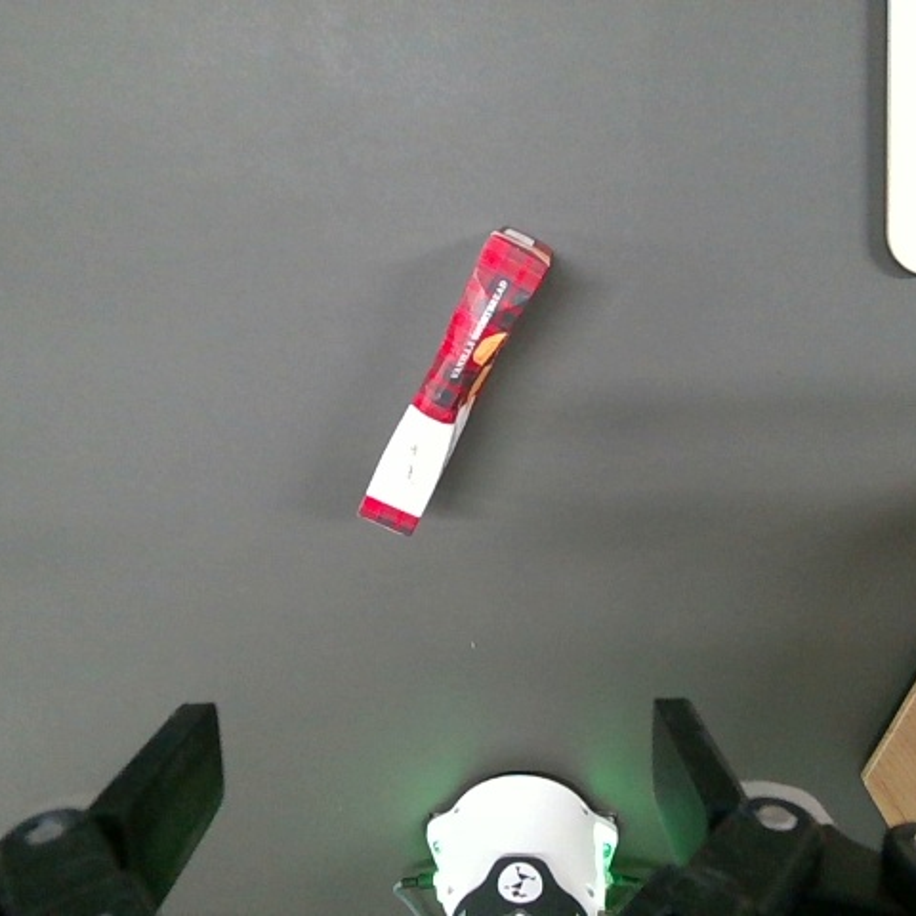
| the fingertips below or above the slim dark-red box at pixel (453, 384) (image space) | Below. |
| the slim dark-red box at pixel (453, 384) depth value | 505mm. |
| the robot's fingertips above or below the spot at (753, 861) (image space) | Above. |
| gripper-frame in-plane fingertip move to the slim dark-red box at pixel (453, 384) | Left 8mm, up 51mm. |
